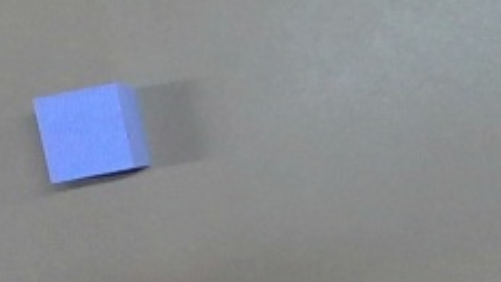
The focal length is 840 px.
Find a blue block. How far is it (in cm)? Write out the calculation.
Location: (91, 125)
Edges: (83, 88), (100, 175)
Size in the image = √((100 - 83)² + (175 - 88)²) = 89 px
Physical size ≈ 6.0 cm
Depth = focal length × physical size / size in the image = 840 × 6.0 / 89 = 56.6 cm
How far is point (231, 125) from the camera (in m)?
0.632
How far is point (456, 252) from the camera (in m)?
0.641
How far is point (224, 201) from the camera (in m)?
0.640
